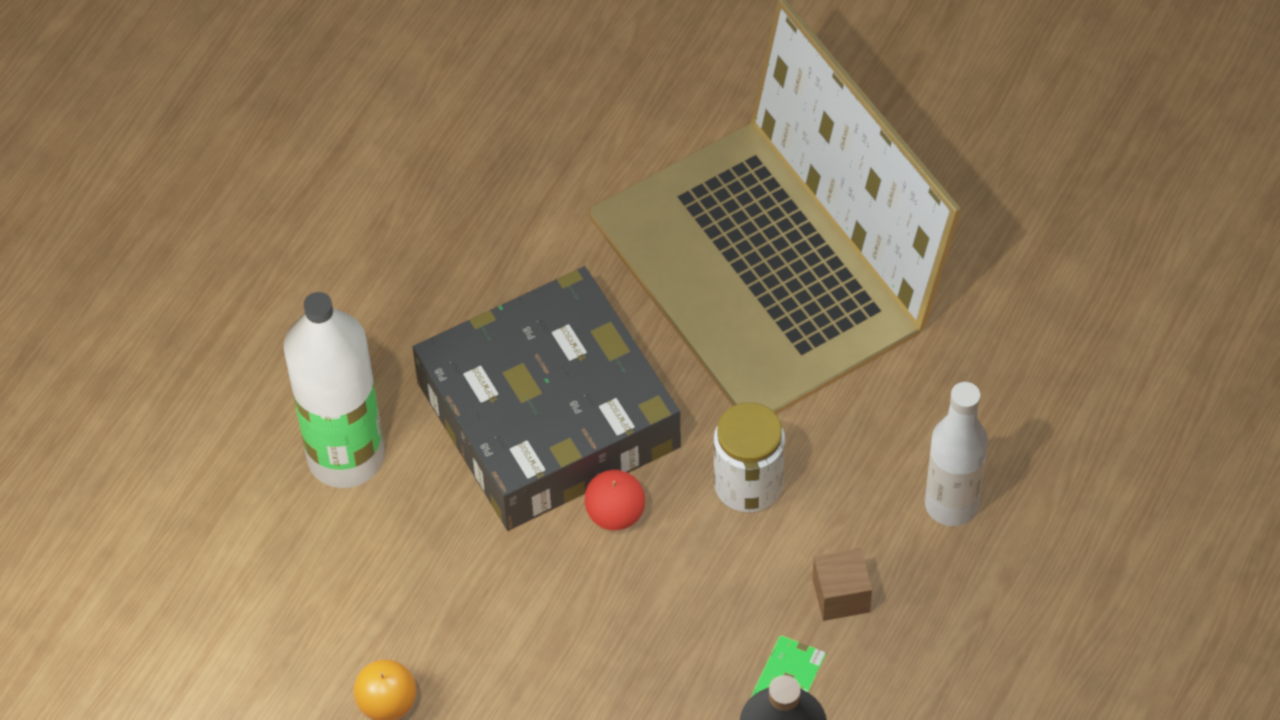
Estimate the distance from the camera to the laptop at (789, 233). Answer in m. Number only. -> 3.9
how far away is the box at (546, 396) from the camera in this shot
Answer in m. Number only. -> 3.7
the depth at the cube at (842, 584)? Answer in m. Number only. -> 3.6
Estimate the distance that separates the laptop at (789, 233) and the box at (546, 396). Answer in m. Number only. -> 0.4
Would the spot at pixel (882, 463) be more than 3m from the camera in this shot? Answer yes or no. -> yes
camera to the bottle at (957, 460) distance pls
Answer in m. Number only. -> 3.5
How far is the spot at pixel (1198, 311) from where the picture was taken? Answer in m. Number only. -> 3.8
